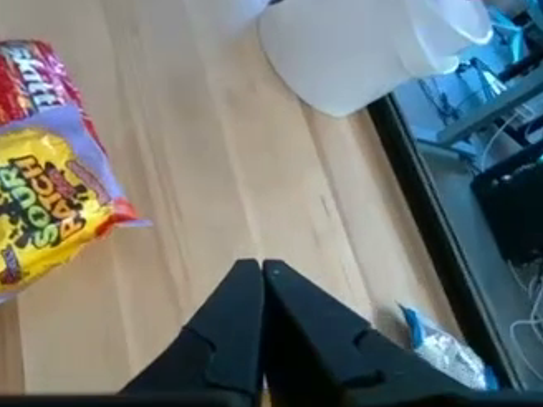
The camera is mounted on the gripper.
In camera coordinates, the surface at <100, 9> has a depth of 12.0 in.
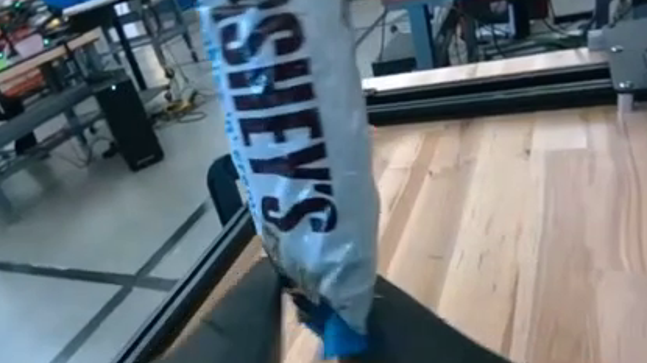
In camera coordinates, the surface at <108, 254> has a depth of 93.3 in.
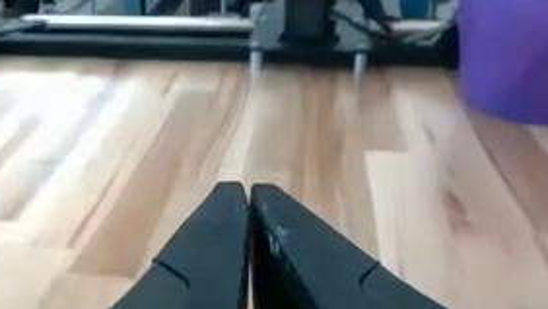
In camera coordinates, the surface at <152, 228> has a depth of 15.3 in.
